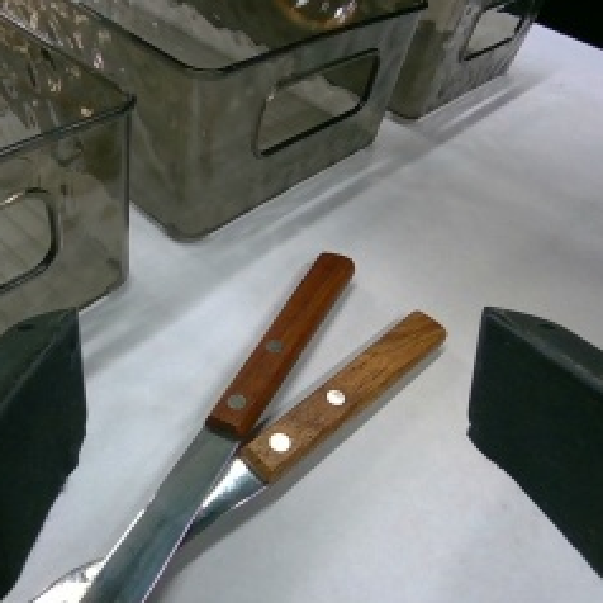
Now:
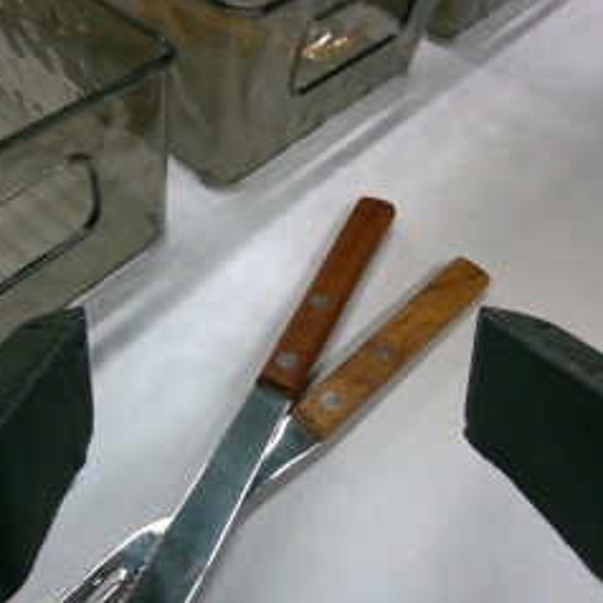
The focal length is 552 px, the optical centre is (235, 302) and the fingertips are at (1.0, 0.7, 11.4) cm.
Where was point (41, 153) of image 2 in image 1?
out of view
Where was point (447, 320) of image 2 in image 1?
[402, 370]
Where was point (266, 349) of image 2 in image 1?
[218, 392]
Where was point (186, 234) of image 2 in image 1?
[148, 282]
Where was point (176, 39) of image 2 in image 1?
[136, 90]
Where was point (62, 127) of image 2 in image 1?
[19, 161]
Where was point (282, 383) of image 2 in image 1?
[230, 424]
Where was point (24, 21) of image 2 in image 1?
[5, 81]
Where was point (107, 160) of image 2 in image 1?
[66, 200]
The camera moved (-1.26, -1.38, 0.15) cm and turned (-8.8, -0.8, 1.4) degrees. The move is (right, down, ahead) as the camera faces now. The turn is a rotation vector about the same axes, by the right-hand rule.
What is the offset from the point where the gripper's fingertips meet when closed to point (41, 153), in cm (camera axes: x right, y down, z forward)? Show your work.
Match in image 1: out of view, so can't triangulate
Depth by eye ≈ 13.4 cm
Right of the camera = (x − centre x) × depth / focal length = (41 − 235) × 13.4 / 552 = -4.7 cm
Down from the camera = (y − centre y) × depth / focal length = (153 − 302) × 13.4 / 552 = -3.6 cm
Offset = (right, down, depth) − fingertips = (-4.7, -3.6, 13.4) − (1.0, 0.7, 11.4) = (-5.7, -4.3, 2.0) cm
Would closing now pinch that exact spot? no
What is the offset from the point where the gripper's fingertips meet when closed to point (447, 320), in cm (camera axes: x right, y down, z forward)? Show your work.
Match in image 1: (402, 370)
Lens distortion: small
Corrected for the turn = (402, 370) rotated by (8.8, 0.8, -1.4) degrees = (410, 281)
Disparity in y = 281 − 320 = -39 px
Pixels from centre = 281 − 302 = -21 px
Depth = (focal length × move down − pixels from centre × move ahead) / disparity = (552 × (-1.38) − (-21) × 0.15) / (-39) = (-761.76 − (-3.15)) / (-39) = -758.61 / (-39) = 19.5 cm
Right of the camera = (x − centre x) × depth / focal length = (447 − 235) × 19.5 / 552 = 7.5 cm
Down from the camera = (y − centre y) × depth / focal length = (320 − 302) × 19.5 / 552 = 0.6 cm
Offset = (right, down, depth) − fingertips = (7.5, 0.6, 19.5) − (1.0, 0.7, 11.4) = (6.5, -0.1, 8.1) cm
Would closing now pinch that exact spot? no
